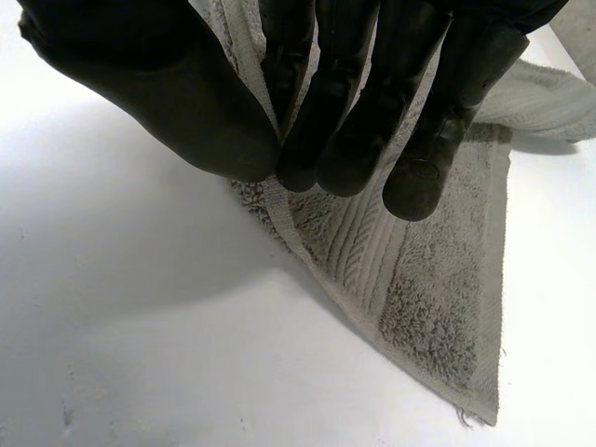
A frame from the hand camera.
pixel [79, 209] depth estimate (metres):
0.154
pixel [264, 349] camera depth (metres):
0.155
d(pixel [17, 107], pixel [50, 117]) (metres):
0.014
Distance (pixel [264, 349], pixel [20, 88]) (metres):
0.162
